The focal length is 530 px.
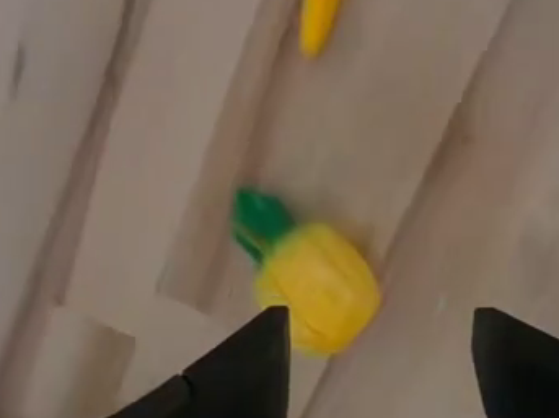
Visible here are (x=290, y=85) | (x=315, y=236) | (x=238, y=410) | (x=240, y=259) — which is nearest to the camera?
(x=238, y=410)

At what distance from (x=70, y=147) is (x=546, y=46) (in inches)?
8.44

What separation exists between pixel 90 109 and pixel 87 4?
0.044 m

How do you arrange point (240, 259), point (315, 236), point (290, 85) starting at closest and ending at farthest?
1. point (315, 236)
2. point (290, 85)
3. point (240, 259)

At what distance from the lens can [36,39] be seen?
0.246 meters

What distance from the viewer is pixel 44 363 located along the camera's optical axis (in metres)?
0.283

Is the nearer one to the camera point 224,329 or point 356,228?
point 356,228

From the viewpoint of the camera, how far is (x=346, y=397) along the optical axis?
10.33 inches

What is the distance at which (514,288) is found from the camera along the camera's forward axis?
23.7 centimetres

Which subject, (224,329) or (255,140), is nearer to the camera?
(255,140)

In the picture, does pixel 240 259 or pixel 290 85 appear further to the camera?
pixel 240 259

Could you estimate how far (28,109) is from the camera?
0.833 ft

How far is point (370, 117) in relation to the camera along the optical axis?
231 mm

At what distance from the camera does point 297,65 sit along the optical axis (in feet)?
0.759

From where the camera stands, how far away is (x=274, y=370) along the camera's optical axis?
0.086 meters

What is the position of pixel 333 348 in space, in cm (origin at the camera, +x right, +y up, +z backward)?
(2.2, -5.7, -20.9)

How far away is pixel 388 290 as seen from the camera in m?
0.247

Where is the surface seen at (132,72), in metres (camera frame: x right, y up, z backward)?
(-0.063, 0.060, -0.243)

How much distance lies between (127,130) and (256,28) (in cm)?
7.4

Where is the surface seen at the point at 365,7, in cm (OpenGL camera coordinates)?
(3.6, 8.4, -22.2)

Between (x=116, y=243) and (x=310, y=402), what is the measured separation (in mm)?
125

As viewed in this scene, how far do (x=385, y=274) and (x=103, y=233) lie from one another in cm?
13.6

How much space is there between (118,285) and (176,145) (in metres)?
0.077
